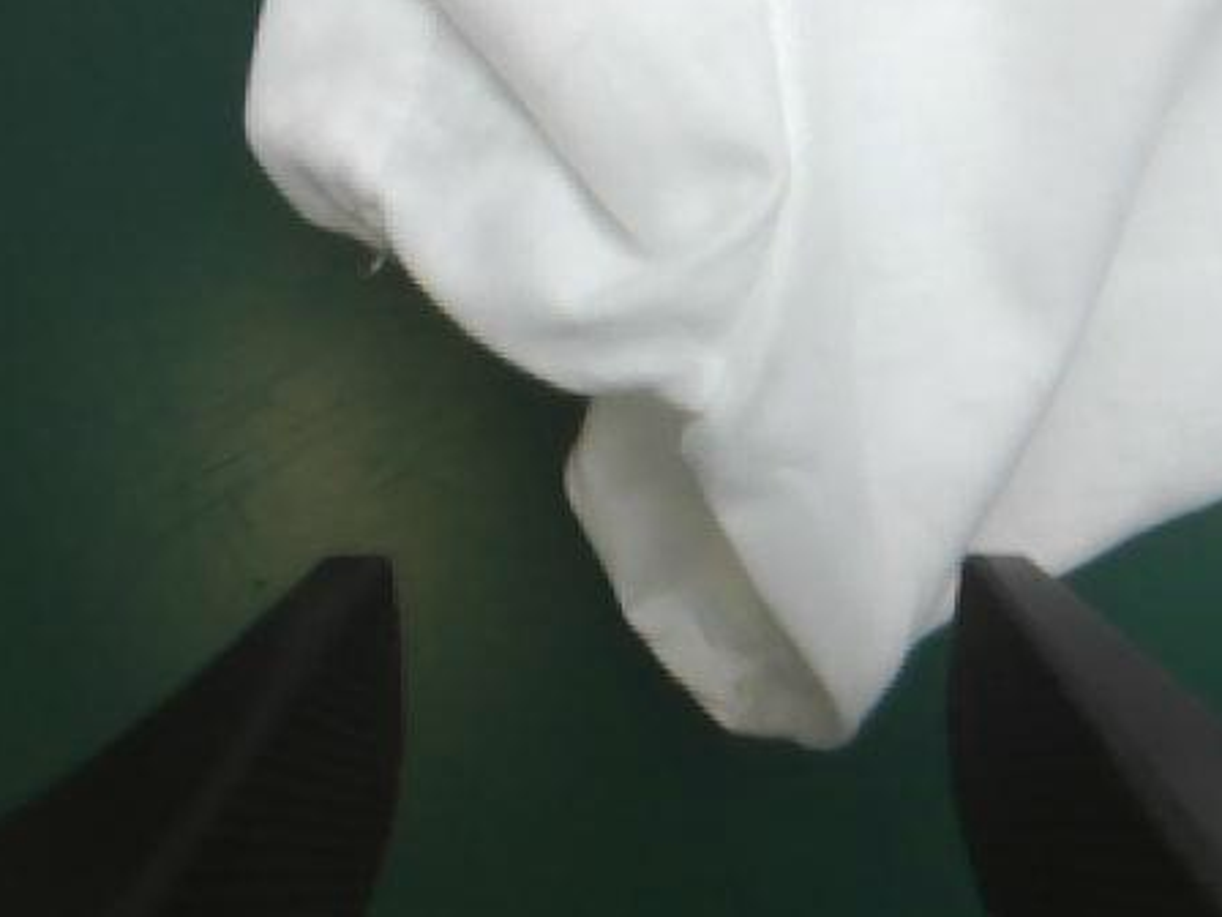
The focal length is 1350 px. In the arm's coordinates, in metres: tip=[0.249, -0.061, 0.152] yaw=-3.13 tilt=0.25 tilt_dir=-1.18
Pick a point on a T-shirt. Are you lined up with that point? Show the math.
T-shirt: at (737, 639)
Spot straight below the gripper: (712, 533)
Gap right in the image ≈ 0.001 m
Gap up in the image ≈ -0.021 m
Image right, in the arm's axes = (cos(yaw), sin(yaw)) = (cos(-3.13), sin(-3.13)) = (-1.000, -0.012)
Image up, in the arm's axes = (-sin(yaw), cos(yaw)) = (0.012, -1.000)
Move = gap right × image right + gap up × image up = 0.001 × (-1.000, -0.012) + (-0.021) × (0.012, -1.000) = (-0.001, 0.021) m
Target = tip + move = (0.249, -0.061) + (-0.001, 0.021) = (0.248, -0.040) m
Length of the move = √((-0.001)² + 0.021²) = 0.021 m
Lined up (within 0.02 m)? 0.021 ≥ 0.02, so no
